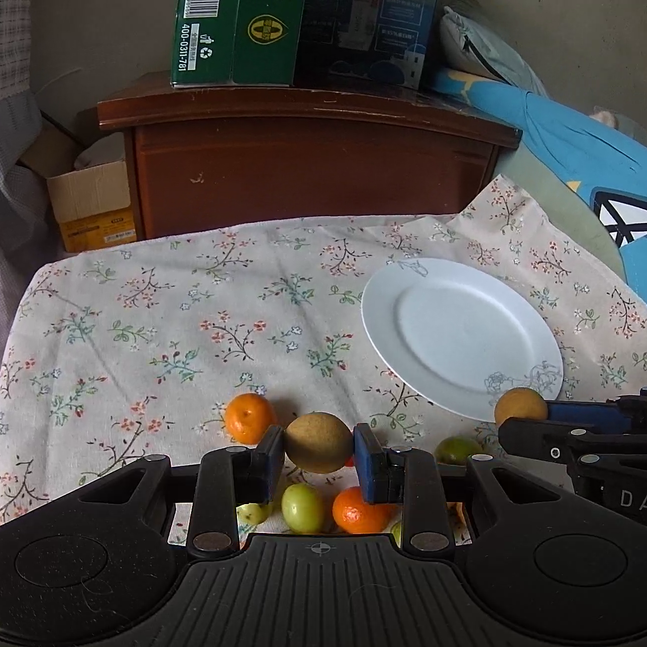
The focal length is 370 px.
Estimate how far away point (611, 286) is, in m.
0.306
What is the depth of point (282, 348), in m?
0.291
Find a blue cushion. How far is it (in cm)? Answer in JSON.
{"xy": [620, 198], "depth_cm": 27.8}
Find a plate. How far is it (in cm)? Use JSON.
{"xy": [458, 339], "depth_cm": 32.5}
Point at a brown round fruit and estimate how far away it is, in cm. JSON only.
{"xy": [318, 442], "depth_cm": 14.1}
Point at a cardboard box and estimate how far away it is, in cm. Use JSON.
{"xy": [89, 204], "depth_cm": 41.6}
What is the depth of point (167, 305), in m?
0.313
